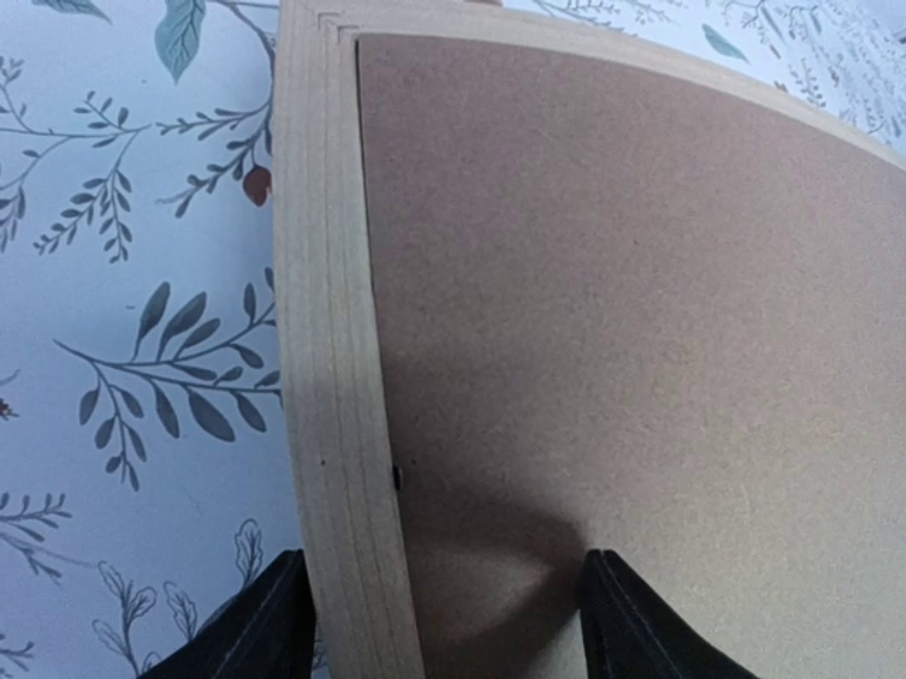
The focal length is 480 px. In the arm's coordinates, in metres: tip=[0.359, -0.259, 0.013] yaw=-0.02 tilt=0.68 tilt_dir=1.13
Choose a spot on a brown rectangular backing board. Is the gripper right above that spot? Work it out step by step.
Brown rectangular backing board: at (640, 275)
Where the gripper would land: (447, 574)
Offset right in the picture ≈ 0.056 m
Offset up in the picture ≈ 0.072 m
Picture right, in the arm's axes = (cos(yaw), sin(yaw)) = (cos(-0.02), sin(-0.02)) = (1.000, -0.020)
Picture up, in the arm's axes = (-sin(yaw), cos(yaw)) = (0.020, 1.000)
Move = offset right * picture right + offset up * picture up = 0.056 * (1.000, -0.020) + 0.072 * (0.020, 1.000) = (0.057, 0.071) m
New position = tip + move = (0.359, -0.259) + (0.057, 0.071) = (0.416, -0.188) m
Length of the move = sqrt(0.057^2 + 0.071^2) = 0.091 m
Lined up (within 0.02 m)? 0.091 >= 0.02, so no
